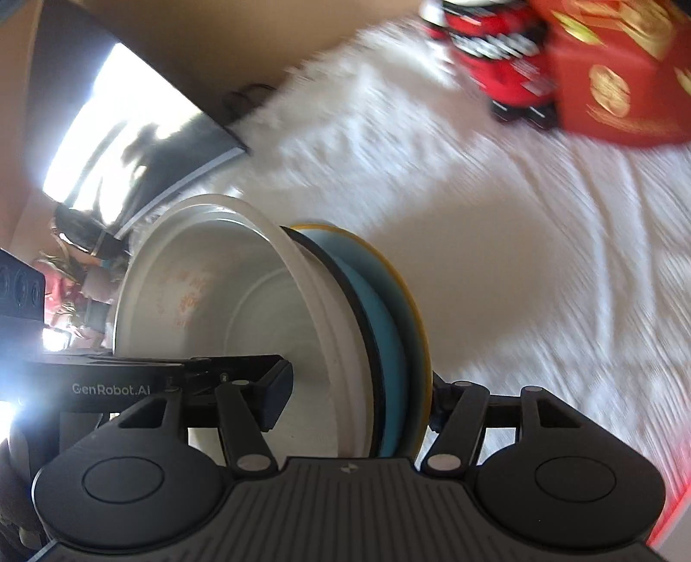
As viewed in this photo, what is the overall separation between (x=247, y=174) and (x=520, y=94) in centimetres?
36.7

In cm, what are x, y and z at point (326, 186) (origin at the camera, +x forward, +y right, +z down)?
(39.6, -2.7, -13.1)

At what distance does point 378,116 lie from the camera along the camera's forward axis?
0.34 metres

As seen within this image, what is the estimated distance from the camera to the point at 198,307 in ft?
0.48

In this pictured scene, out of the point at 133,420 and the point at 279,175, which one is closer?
the point at 133,420

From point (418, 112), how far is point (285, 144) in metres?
0.20

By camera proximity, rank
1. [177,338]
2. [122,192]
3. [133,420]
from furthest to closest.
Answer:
[122,192]
[177,338]
[133,420]

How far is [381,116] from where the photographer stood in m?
0.34

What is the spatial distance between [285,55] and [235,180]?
0.20 meters

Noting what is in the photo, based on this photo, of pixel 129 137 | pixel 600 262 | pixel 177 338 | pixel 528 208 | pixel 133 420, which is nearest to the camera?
pixel 133 420

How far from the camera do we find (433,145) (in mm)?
316

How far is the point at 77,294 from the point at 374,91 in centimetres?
98.5

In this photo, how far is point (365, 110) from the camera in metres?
0.35

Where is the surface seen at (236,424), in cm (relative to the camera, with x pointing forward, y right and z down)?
(6.8, -2.6, 3.1)

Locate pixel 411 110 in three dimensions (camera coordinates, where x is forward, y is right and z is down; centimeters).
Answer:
(32.0, 7.2, -20.3)

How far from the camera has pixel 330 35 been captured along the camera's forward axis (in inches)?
12.49

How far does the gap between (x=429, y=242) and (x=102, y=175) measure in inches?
26.49

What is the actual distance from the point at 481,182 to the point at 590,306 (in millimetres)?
155

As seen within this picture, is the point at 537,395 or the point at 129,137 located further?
the point at 129,137

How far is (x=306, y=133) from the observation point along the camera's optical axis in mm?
400

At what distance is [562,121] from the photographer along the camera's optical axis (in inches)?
9.05

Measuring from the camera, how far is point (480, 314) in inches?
9.82

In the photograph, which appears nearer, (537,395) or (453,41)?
(537,395)
